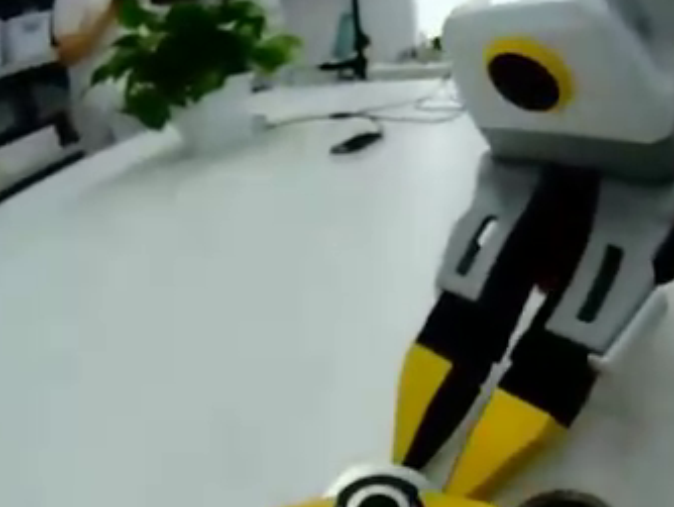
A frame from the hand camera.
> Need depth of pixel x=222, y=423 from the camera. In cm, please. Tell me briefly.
From the lens, pixel x=222, y=423 is about 18 centimeters away.
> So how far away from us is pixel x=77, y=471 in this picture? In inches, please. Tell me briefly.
Pixel x=77, y=471 appears at a camera distance of 6 inches.
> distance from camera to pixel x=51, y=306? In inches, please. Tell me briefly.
Pixel x=51, y=306 appears at a camera distance of 12 inches.
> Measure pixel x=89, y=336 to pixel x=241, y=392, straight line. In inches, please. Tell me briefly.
Going straight from pixel x=89, y=336 to pixel x=241, y=392 covers 5 inches.
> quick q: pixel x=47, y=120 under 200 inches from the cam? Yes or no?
Yes.
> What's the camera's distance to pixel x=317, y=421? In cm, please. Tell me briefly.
The distance between the lens and pixel x=317, y=421 is 17 centimeters.
